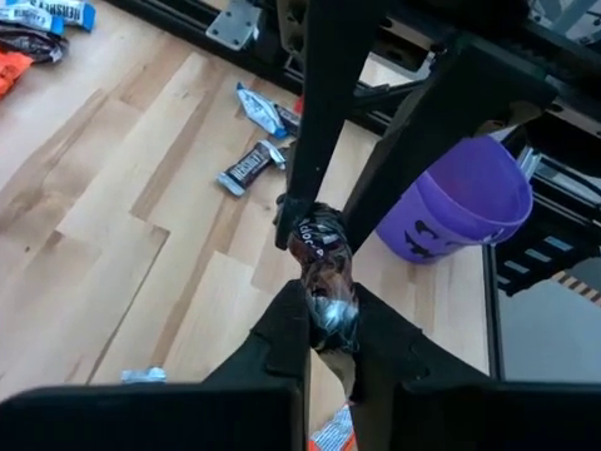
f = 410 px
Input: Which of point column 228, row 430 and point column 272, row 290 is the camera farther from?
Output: point column 272, row 290
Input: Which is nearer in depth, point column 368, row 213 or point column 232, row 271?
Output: point column 368, row 213
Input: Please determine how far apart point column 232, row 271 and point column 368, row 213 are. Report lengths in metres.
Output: 0.277
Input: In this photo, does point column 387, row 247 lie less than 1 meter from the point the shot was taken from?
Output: yep
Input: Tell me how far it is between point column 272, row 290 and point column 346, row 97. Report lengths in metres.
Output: 0.293
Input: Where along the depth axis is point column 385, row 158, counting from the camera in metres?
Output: 0.119
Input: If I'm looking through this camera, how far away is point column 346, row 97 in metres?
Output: 0.115
